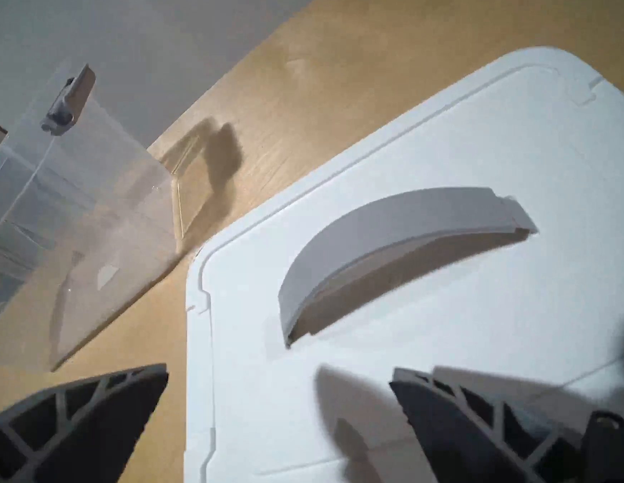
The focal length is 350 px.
<question>So which is further, pixel (x=159, y=392) or pixel (x=353, y=452)?</question>
<answer>Pixel (x=353, y=452).</answer>
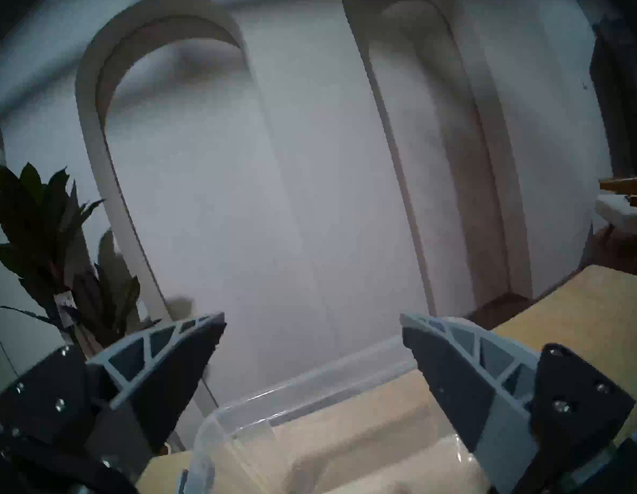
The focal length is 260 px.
<question>So which is further, pixel (x=83, y=215) or pixel (x=554, y=249)?</question>
<answer>Pixel (x=554, y=249).</answer>
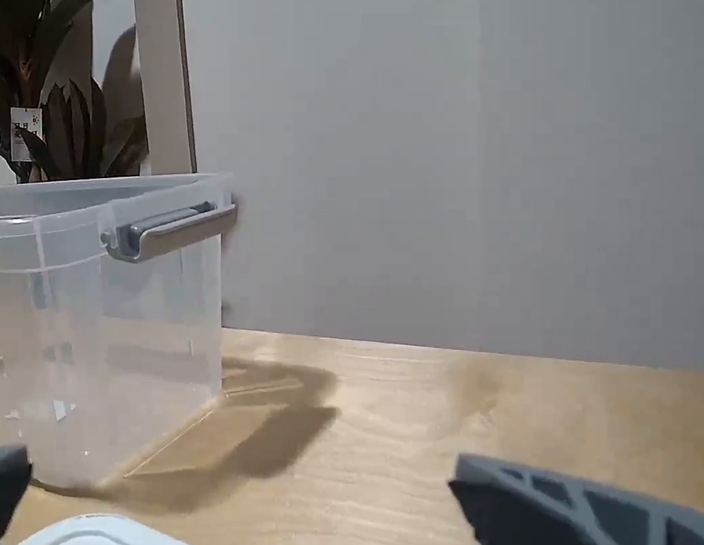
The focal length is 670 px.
<question>So which is further, pixel (x=427, y=351) or pixel (x=146, y=476)?</question>
<answer>Pixel (x=427, y=351).</answer>
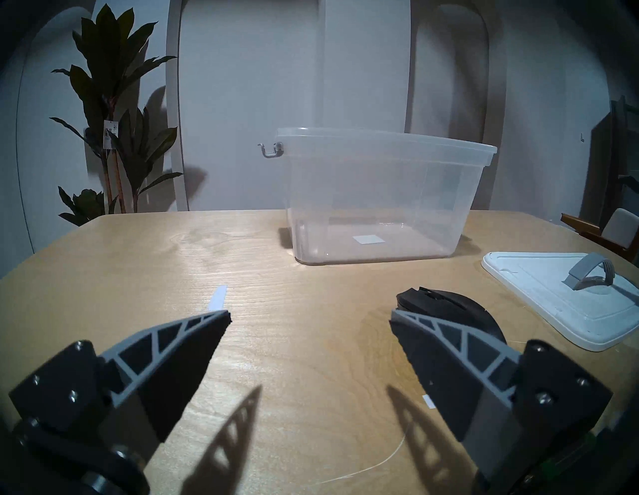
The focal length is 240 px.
<question>So which is further, pixel (x=231, y=12) or pixel (x=339, y=143)?</question>
<answer>Pixel (x=231, y=12).</answer>
